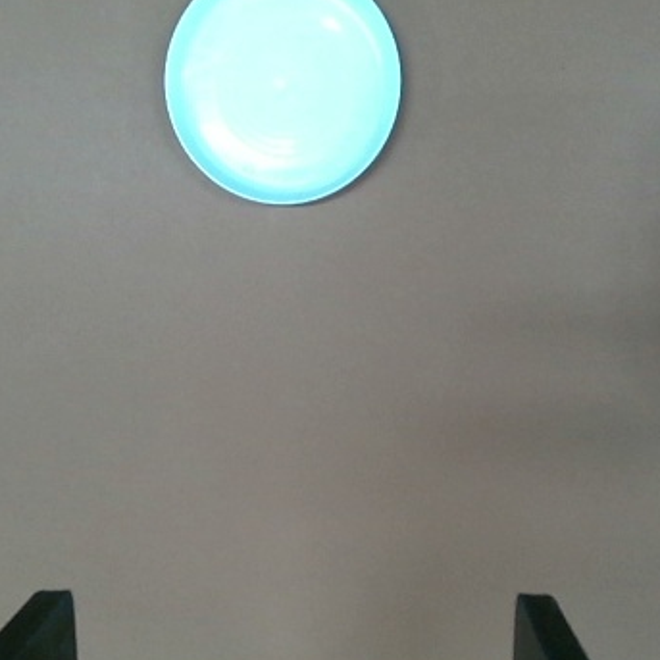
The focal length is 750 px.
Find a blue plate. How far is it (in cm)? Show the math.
Position in the image: (281, 72)
Opposite edges: (166, 80), (401, 80)
Size in pixels = 401 - 166 = 235 px
Actual size ≈ 18.6 cm
Distance = focal length · actual size / size in pixels = 750 · 18.6 / 235 = 59.4 cm
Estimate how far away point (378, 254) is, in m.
0.619
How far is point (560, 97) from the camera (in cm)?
59.0
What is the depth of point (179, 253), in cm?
62.6
